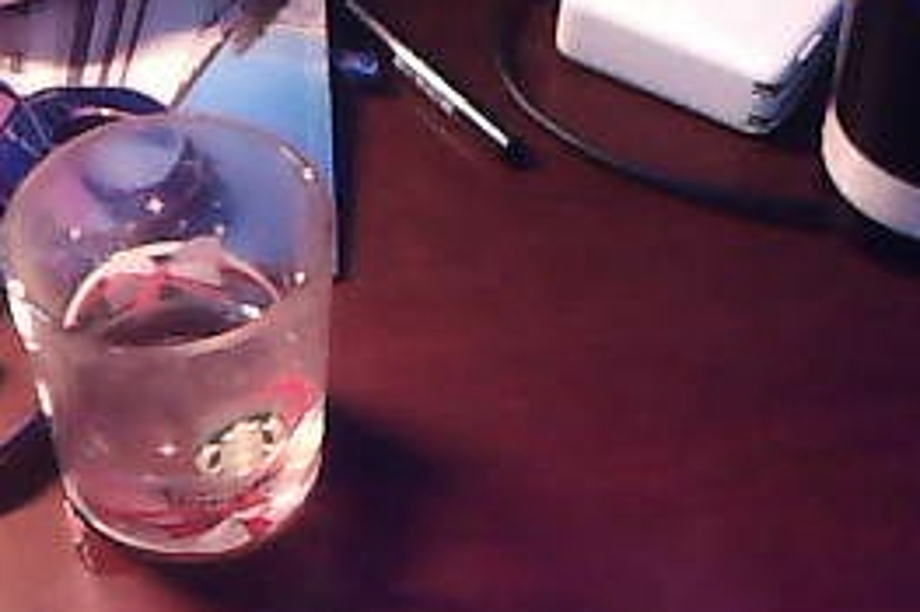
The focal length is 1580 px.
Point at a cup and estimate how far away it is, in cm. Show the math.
Position in the image: (169, 243)
Opposite edges: (167, 113), (167, 554)
Span in pixels = 554 - 113 = 441 px
Actual span ≈ 11.2 cm
Distance = focal length * actual span / span in pixels = 1580 * 11.2 / 441 = 40.1 cm
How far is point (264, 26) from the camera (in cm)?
52.4
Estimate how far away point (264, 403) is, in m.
0.377
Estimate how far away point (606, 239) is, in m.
0.487
